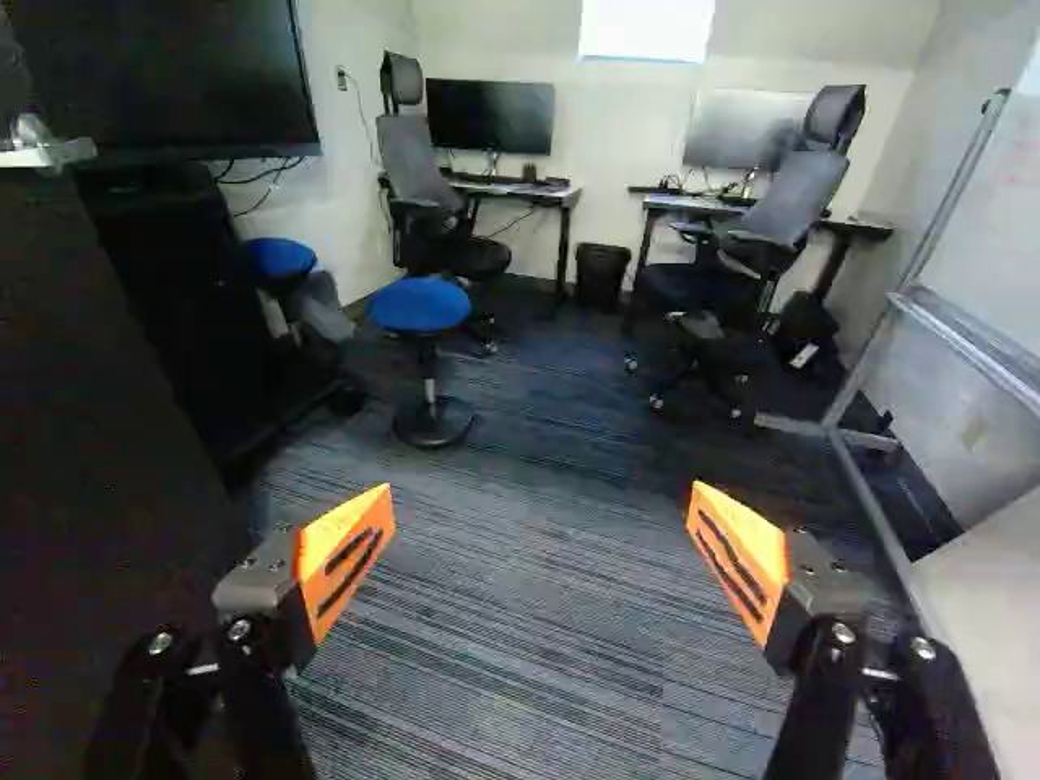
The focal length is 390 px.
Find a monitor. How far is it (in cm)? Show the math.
Position in the image: (507, 117)
Edge pixels: (428, 114), (553, 119)
Apparent span = sqrt((553 - 428)**2 + (119 - 114)**2) = 125 px
Actual span ~ 82.1 cm
Distance from the camera = focal length * actual span / apparent span = 390 * 82.1 / 125 = 256.2 cm
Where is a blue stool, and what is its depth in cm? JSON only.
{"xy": [416, 307], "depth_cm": 124.7}
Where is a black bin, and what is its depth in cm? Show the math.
Position in the image: (602, 264)
Edge pixels: (577, 275), (621, 280)
Apparent span = sqrt((621 - 577)**2 + (280 - 275)**2) = 44 px
Actual span ~ 31.2 cm
Distance from the camera = focal length * actual span / apparent span = 390 * 31.2 / 44 = 276.5 cm
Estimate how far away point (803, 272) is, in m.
2.496
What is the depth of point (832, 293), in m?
2.399
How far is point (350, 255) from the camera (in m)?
2.403
